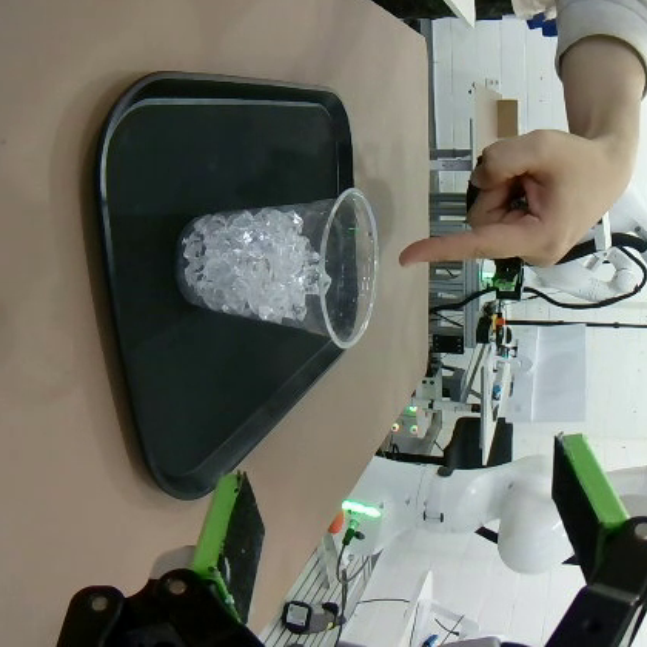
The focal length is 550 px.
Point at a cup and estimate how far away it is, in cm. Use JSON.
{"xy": [293, 265], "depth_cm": 28.9}
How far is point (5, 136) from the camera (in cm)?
19.2
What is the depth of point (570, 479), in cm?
13.1
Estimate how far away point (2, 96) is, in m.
0.19
